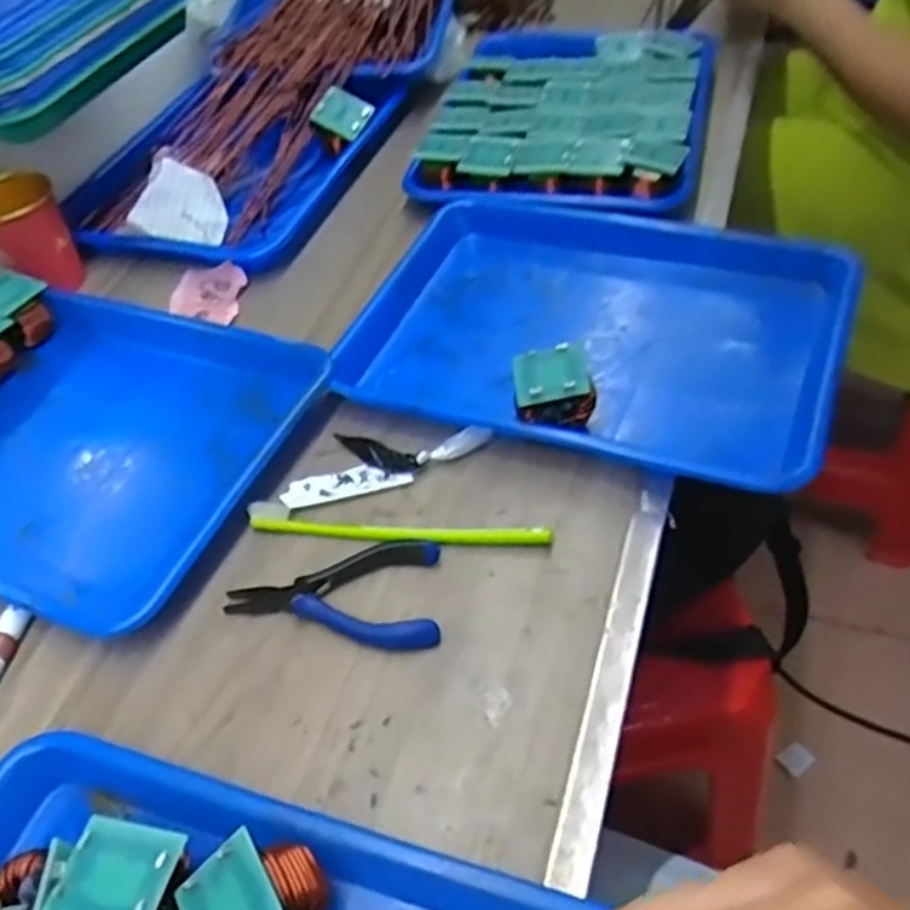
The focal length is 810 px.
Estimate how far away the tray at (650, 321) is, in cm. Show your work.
Edge pixels: (376, 291), (838, 385)
Real span across the line of sight: about 34.0 cm
Span in pixels = sqrt((838 - 376)^2 + (385 - 291)^2) = 471 px
Depth = focal length * real span / span in pixels = 810 * 34.0 / 471 = 58.5 cm
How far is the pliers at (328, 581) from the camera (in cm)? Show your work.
Edge pixels: (224, 609), (439, 546)
Real span across the line of sight: about 12.8 cm
Span in pixels = sqrt((439 - 224)^2 + (609 - 546)^2) = 224 px
Depth = focal length * real span / span in pixels = 810 * 12.8 / 224 = 46.3 cm
